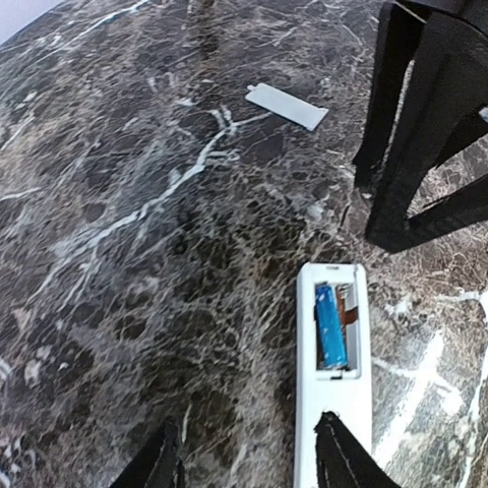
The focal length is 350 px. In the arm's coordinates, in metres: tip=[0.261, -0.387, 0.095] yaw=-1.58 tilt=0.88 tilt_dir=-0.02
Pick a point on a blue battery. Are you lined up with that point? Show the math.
Blue battery: pixel (330, 334)
Going straight down, the gripper lands at: (247, 419)
Offset right in the picture ≈ 0.041 m
Offset up in the picture ≈ 0.040 m
Picture right, in the arm's axes = (cos(yaw), sin(yaw)) = (cos(-1.58), sin(-1.58)) = (-0.009, -1.000)
Picture up, in the arm's axes = (-sin(yaw), cos(yaw)) = (1.000, -0.009)
Move = offset right * picture right + offset up * picture up = 0.041 * (-0.009, -1.000) + 0.040 * (1.000, -0.009) = (0.040, -0.041) m
Goal = tip + move = (0.261, -0.387) + (0.040, -0.041) = (0.301, -0.428) m
Distance to move = sqrt(0.040^2 + (-0.041)^2) = 0.057 m
Lined up (within 0.02 m)? 0.057 >= 0.02, so no
